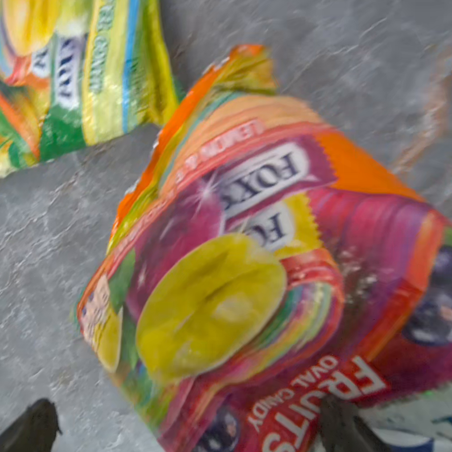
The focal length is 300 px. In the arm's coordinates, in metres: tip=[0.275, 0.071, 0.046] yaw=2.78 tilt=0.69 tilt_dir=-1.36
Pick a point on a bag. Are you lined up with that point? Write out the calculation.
Bag: pixel (55, 75)
Going straight down, the gripper lands at: (217, 379)
Gap right in the image ≈ -0.060 m
Gap up in the image ≈ 0.123 m
Image right, in the arm's axes = (cos(yaw), sin(yaw)) = (cos(2.78), sin(2.78)) = (-0.935, 0.354)
Image up, in the arm's axes = (-sin(yaw), cos(yaw)) = (-0.354, -0.935)
Move = gap right × image right + gap up × image up = -0.060 × (-0.935, 0.354) + 0.123 × (-0.354, -0.935) = (0.013, -0.136) m
Target = tip + move = (0.275, 0.071) + (0.013, -0.136) = (0.288, -0.065) m
Distance to move = √(0.013² + (-0.136)²) = 0.137 m
Lined up (within 0.02 m)? 0.137 ≥ 0.02, so no
